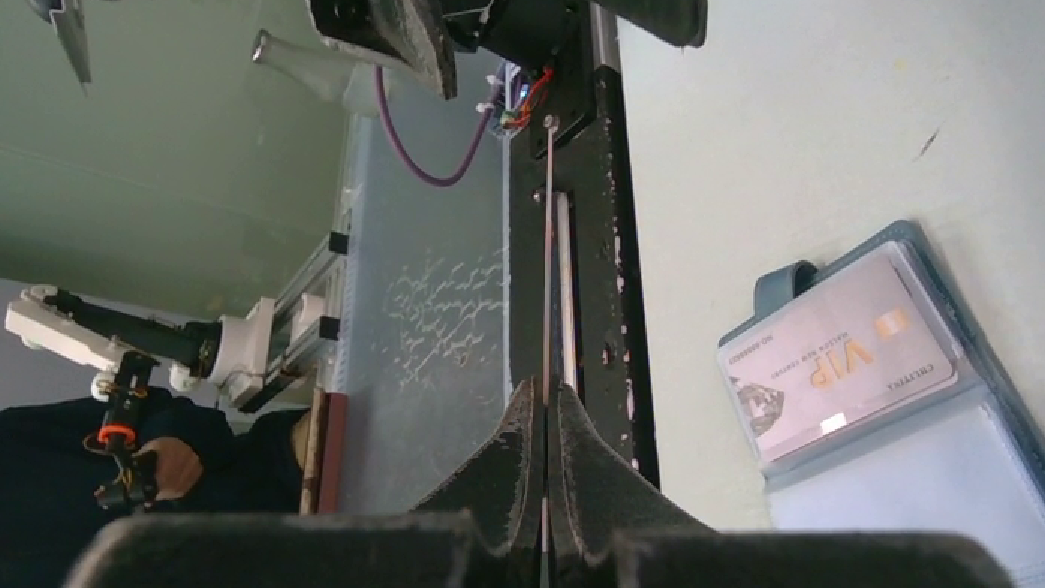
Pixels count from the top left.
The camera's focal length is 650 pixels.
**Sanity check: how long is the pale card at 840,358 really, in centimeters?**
8.6 cm

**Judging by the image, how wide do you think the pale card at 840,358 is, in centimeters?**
5.7 cm

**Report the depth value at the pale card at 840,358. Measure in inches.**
10.2 in

